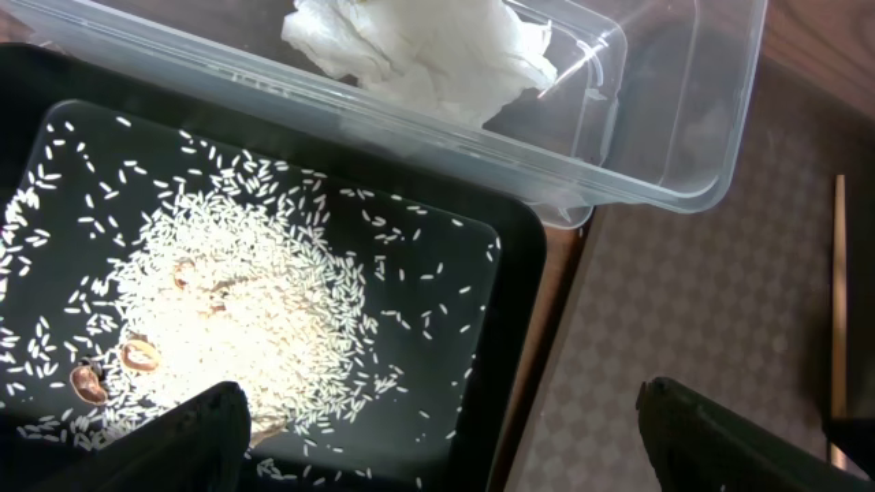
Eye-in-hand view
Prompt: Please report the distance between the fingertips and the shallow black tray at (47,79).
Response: Around 9 inches to the shallow black tray at (47,79).

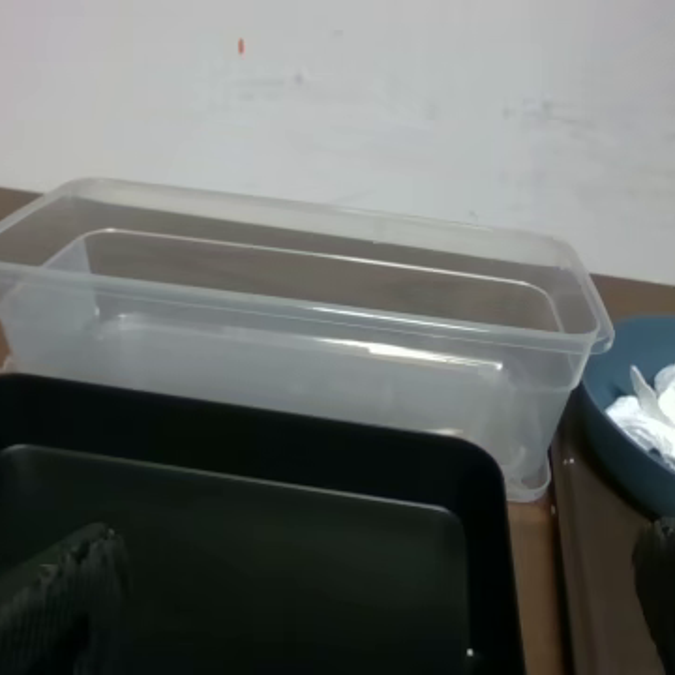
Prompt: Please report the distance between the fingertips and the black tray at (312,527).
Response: Around 8 inches to the black tray at (312,527).

